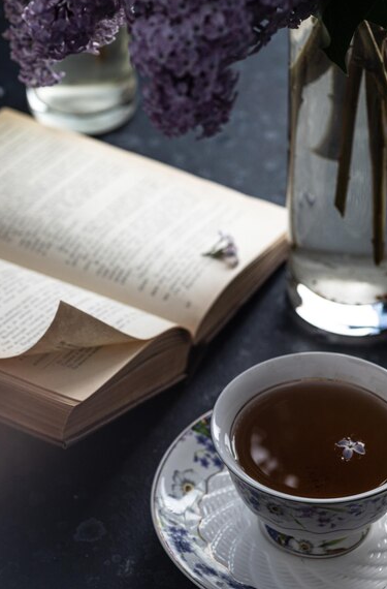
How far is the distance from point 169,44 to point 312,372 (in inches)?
12.3

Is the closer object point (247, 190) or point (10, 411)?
point (10, 411)

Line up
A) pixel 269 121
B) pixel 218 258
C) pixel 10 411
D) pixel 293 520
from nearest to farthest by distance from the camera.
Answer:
pixel 293 520 < pixel 10 411 < pixel 218 258 < pixel 269 121

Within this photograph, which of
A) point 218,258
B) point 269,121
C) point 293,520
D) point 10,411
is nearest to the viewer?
point 293,520

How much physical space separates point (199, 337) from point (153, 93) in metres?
0.37

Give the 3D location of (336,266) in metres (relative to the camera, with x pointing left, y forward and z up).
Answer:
(-0.12, 0.88, 0.02)

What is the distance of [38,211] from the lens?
1005 millimetres

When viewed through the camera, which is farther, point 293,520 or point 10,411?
point 10,411

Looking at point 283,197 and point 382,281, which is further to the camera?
point 283,197

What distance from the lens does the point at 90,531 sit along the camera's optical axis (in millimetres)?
754

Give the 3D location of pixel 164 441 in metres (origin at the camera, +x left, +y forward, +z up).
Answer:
(0.02, 0.83, -0.12)

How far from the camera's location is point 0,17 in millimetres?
1448

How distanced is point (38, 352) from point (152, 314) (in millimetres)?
125

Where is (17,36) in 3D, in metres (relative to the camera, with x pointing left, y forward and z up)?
(0.12, 0.71, 0.17)

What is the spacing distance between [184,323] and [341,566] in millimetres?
263

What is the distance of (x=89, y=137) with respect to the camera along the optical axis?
1.14 m

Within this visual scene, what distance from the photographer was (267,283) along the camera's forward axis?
99cm

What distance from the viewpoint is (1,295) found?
0.87 m

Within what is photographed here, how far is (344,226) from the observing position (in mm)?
855

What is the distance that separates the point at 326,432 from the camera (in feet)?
2.42

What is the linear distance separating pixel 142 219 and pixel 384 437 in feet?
1.23

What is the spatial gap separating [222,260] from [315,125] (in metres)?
0.17

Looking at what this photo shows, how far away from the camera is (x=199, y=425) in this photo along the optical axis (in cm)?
80
